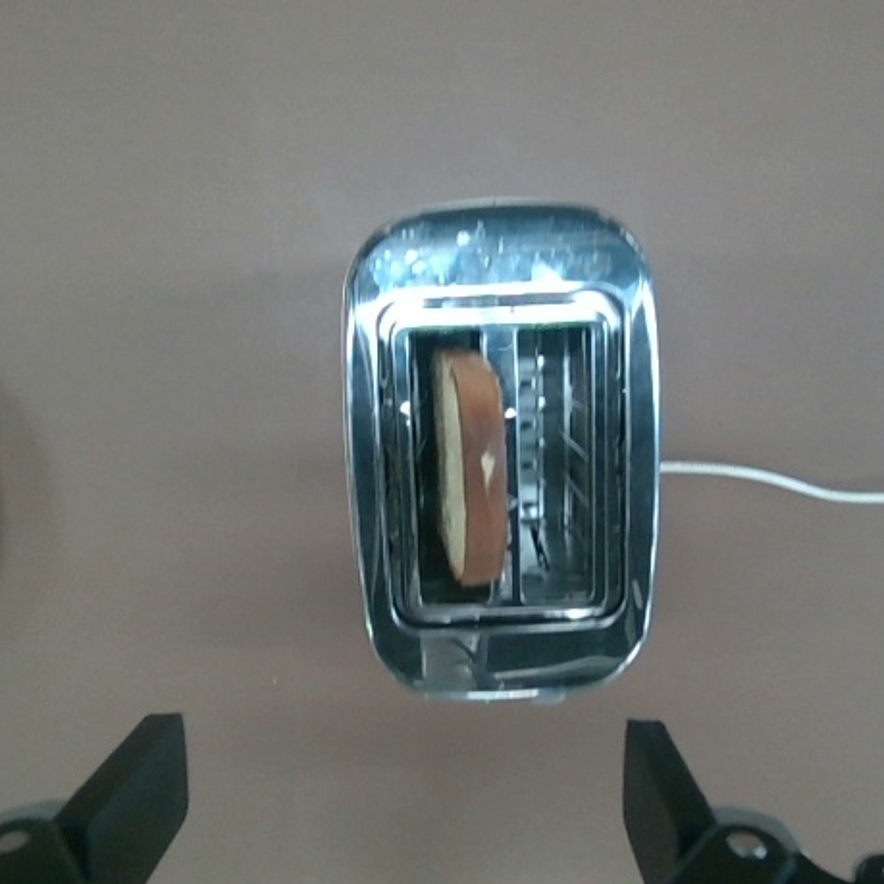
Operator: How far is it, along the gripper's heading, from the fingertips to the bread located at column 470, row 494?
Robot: The fingertips would come level with the bread located at column 470, row 494 after a forward move of 6.3 in.
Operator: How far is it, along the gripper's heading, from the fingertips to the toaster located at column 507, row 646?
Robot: The fingertips would come level with the toaster located at column 507, row 646 after a forward move of 8.5 in.
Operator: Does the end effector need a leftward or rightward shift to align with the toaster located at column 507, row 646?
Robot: To bring the tool in line with the toaster located at column 507, row 646, nudge it right.
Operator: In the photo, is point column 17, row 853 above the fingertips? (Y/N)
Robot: N.
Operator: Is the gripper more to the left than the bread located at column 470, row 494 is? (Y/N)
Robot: Y.
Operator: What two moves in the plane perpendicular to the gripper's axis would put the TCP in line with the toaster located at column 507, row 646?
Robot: The alignment correction needed for the toaster located at column 507, row 646 in the tool frame is 1.4 in to the right and 2.3 in down.
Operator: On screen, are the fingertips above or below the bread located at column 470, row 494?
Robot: In the picture, the fingertips are below the bread located at column 470, row 494.
